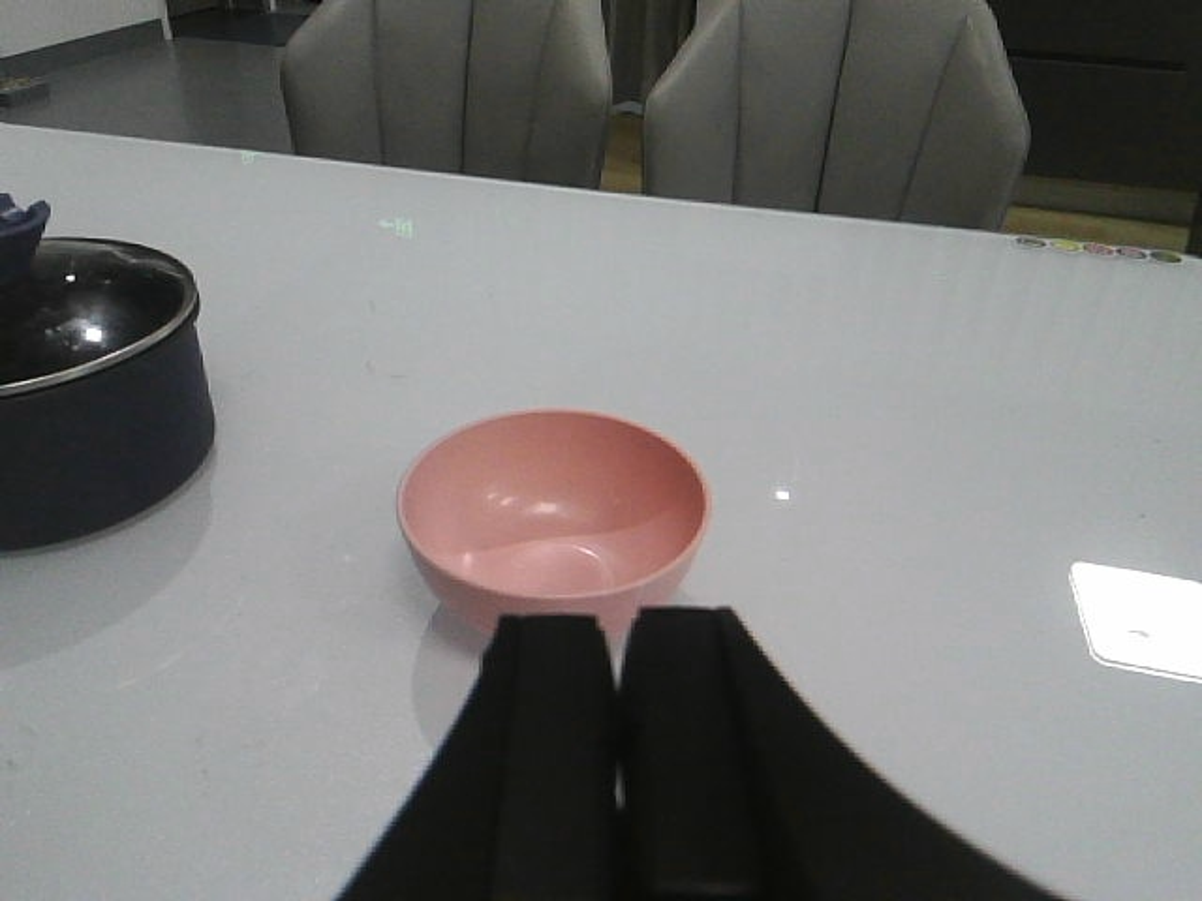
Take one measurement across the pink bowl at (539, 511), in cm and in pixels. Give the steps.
True span ≈ 12.9 cm
Edges: (398, 518), (704, 523)
Span in pixels = √((704 − 398)² + (523 − 518)²) = 306 px
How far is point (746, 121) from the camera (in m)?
1.256
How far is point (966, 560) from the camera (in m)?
0.464
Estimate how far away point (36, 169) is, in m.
0.902
